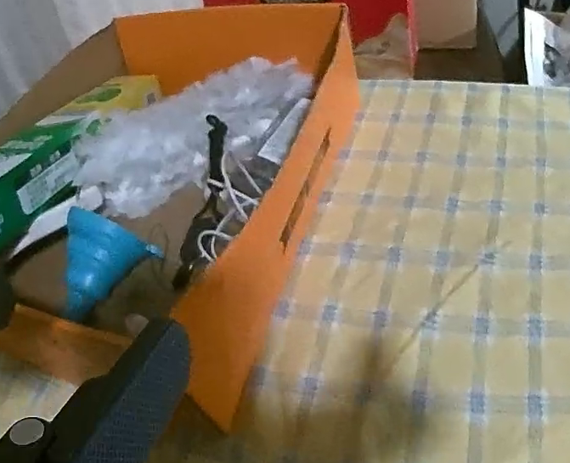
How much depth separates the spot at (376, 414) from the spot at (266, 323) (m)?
0.039 meters
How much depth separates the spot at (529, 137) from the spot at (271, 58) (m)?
0.058 meters
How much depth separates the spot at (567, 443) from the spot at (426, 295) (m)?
0.081 meters
